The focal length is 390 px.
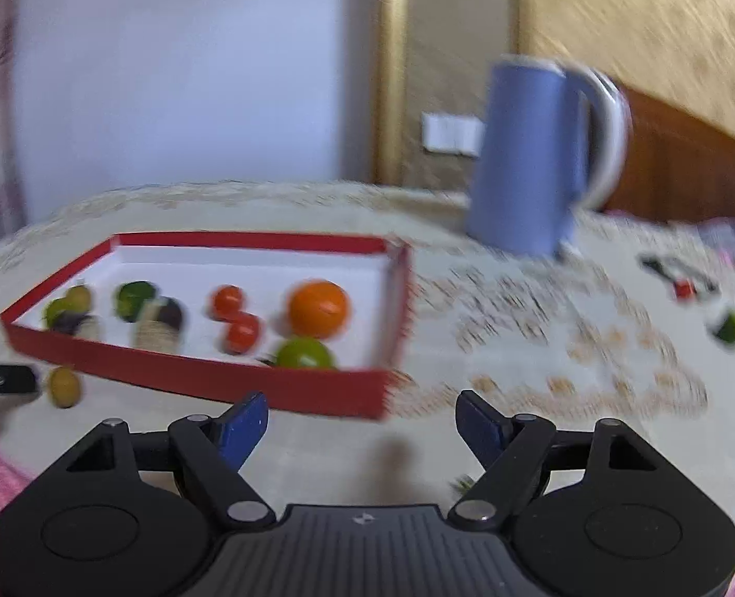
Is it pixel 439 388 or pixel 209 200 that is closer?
pixel 439 388

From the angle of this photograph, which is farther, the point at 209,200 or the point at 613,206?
the point at 613,206

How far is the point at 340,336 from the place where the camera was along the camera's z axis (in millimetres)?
273

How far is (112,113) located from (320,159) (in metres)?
0.666

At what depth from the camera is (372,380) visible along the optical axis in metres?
0.189

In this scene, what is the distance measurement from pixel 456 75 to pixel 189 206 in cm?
69.9

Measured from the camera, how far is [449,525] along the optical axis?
0.175 ft

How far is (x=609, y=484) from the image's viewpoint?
0.182 feet

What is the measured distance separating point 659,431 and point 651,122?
1.125m

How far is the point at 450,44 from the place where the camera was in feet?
2.615

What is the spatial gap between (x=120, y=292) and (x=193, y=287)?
2.89 inches

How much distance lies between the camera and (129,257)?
14.72 inches

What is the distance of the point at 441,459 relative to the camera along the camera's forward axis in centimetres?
18.0

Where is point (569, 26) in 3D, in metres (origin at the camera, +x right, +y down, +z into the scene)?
(0.580, -0.780, 0.795)

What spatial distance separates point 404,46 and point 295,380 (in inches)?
35.34

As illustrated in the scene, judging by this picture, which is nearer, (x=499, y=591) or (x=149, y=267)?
(x=499, y=591)

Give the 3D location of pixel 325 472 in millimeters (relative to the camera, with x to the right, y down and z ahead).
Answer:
(-20, 83, 171)

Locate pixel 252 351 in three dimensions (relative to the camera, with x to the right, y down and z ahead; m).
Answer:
(-0.077, 0.036, 0.252)

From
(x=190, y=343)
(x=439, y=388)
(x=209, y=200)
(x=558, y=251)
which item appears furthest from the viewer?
(x=209, y=200)

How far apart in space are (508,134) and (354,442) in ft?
1.214

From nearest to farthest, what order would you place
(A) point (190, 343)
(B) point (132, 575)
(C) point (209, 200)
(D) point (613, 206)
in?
(B) point (132, 575) → (A) point (190, 343) → (C) point (209, 200) → (D) point (613, 206)

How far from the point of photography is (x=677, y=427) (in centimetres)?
18.4

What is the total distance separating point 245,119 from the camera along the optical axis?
93.7 cm
